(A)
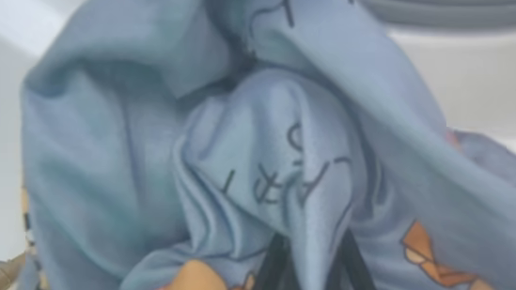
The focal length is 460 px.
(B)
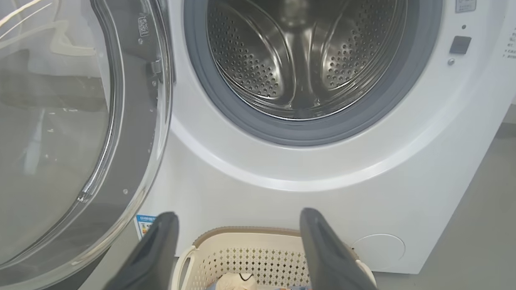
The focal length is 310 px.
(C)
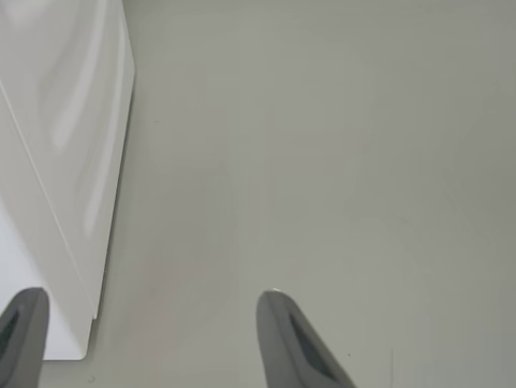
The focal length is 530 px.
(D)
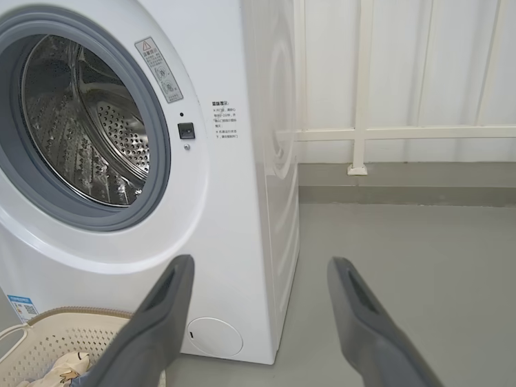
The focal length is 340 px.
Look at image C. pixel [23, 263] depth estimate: 0.295 m
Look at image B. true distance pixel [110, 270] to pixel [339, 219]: 0.467 m
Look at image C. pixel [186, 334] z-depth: 0.432 m
